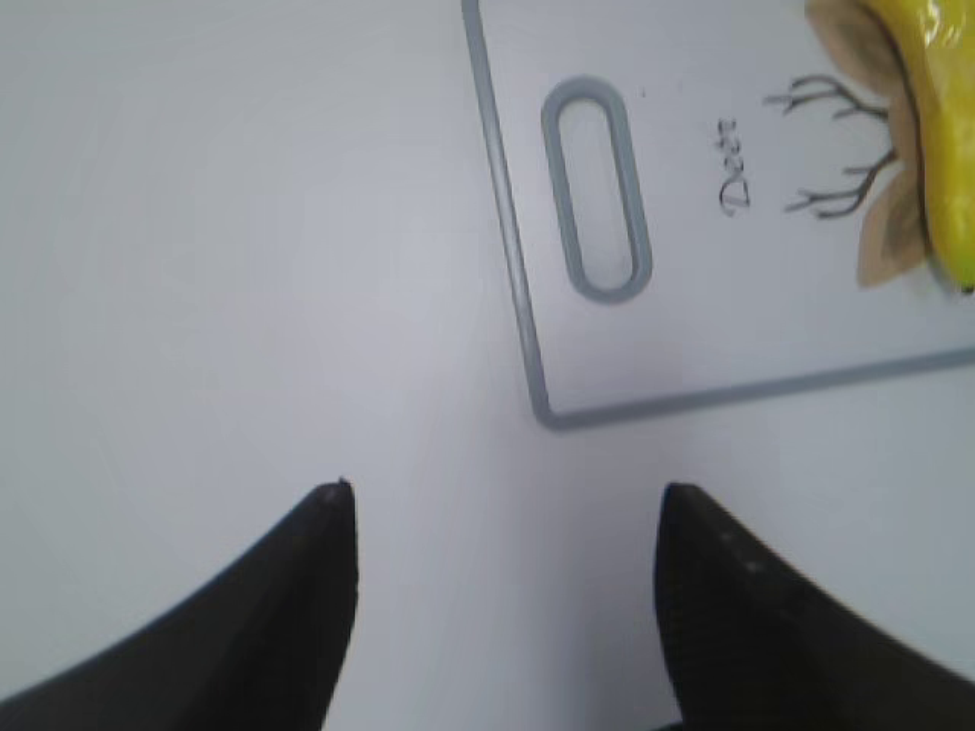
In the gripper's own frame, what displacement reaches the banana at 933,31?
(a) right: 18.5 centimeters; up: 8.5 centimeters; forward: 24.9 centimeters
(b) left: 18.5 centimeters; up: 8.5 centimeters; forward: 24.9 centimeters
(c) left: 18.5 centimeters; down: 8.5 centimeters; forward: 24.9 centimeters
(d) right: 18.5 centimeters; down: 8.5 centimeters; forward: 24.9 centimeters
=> (a) right: 18.5 centimeters; up: 8.5 centimeters; forward: 24.9 centimeters
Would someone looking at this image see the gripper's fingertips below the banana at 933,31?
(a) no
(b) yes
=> (b) yes
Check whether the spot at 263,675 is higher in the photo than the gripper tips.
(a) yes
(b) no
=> (b) no
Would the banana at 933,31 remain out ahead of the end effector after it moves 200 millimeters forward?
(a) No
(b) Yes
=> (b) Yes
